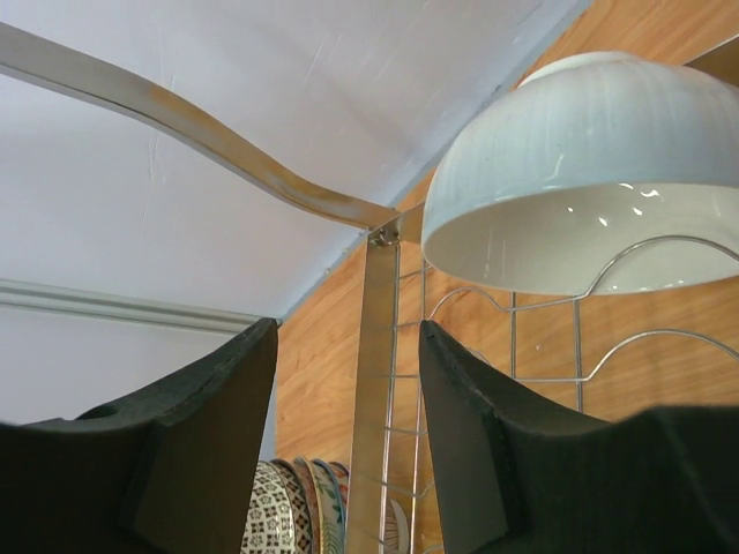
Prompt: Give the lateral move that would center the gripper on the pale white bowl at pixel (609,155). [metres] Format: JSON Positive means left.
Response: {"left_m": -0.066}

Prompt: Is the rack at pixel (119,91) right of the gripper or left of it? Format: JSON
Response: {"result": "left"}

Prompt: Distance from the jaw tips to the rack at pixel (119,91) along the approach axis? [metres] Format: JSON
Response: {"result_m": 0.123}

